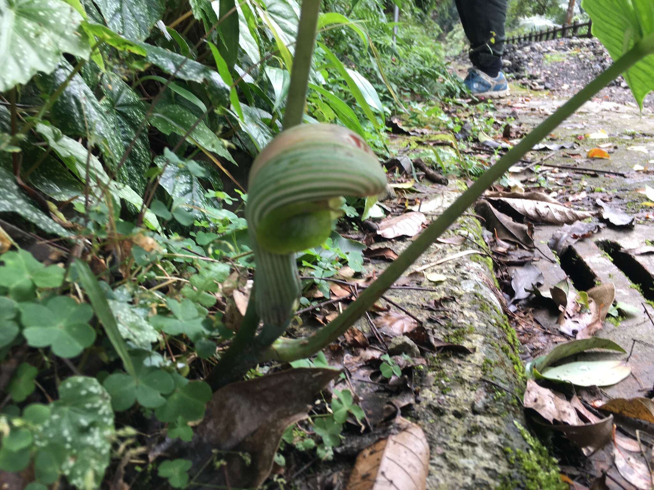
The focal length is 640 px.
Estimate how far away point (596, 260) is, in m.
1.30
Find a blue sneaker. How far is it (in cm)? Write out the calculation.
Location: (486, 84)
Edges: (465, 79), (508, 89)
Size in pixels = sqrt((508 - 465)^2 + (89 - 79)^2) = 44 px
True size: about 23.7 cm
Depth = focal length * true size / size in pixels = 640 * 23.7 / 44 = 344.7 cm
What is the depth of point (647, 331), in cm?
108.2
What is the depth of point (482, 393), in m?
0.84
